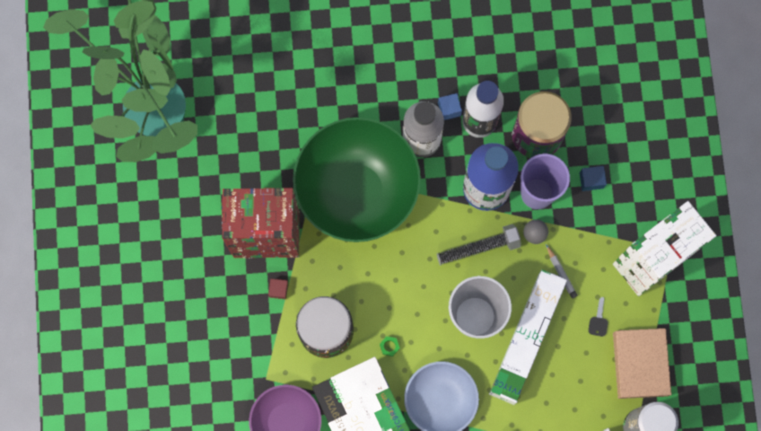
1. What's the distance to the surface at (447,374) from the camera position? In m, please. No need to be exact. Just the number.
2.1
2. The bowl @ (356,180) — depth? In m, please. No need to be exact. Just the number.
2.1
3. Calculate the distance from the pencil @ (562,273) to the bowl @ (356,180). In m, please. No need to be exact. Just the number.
0.3
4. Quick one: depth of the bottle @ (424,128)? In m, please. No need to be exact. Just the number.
2.0
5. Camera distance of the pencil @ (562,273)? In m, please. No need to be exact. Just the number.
2.1
